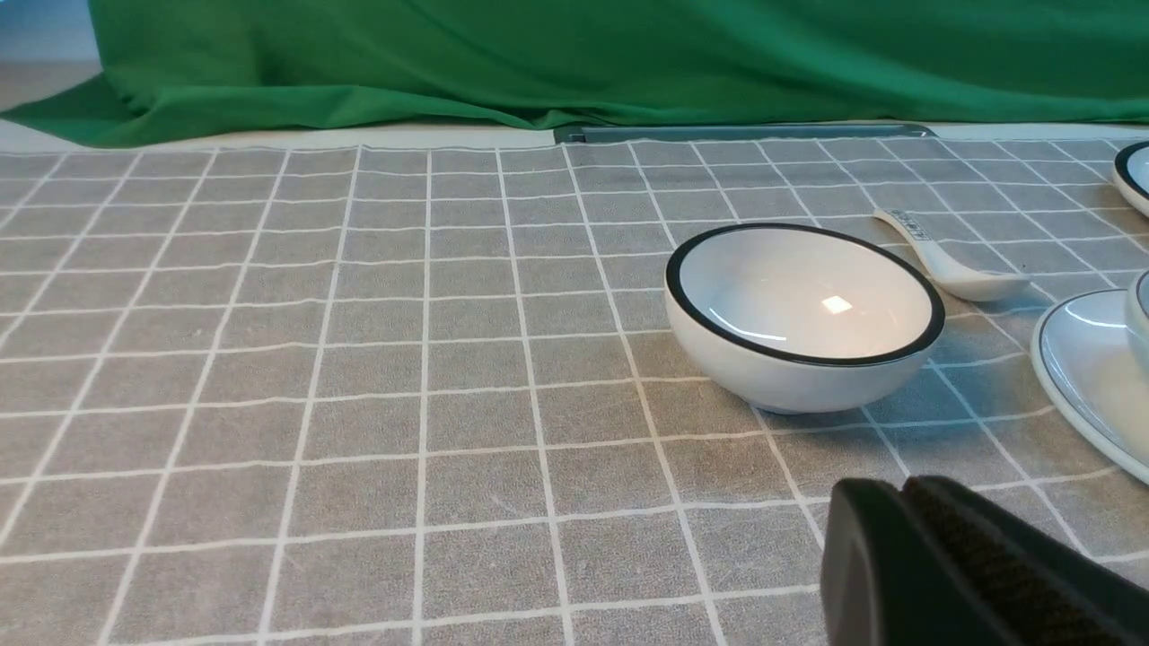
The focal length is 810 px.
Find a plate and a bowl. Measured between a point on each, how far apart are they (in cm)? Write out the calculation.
Plate: at (1095, 382), depth ≈ 36.3 cm
Bowl: at (808, 317), depth ≈ 36.5 cm
Gap in the image plane ≈ 13.0 cm
Depth gap = 36.5 - 36.3 = 0.2 cm
Straight-line distance = √(gap in the image plane² + depth gap²) = √(13.0² + 0.2²) = 13.0 cm
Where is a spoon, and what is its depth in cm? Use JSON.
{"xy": [975, 285], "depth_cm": 42.0}
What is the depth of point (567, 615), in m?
0.262
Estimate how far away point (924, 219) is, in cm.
51.2
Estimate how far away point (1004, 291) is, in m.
0.416
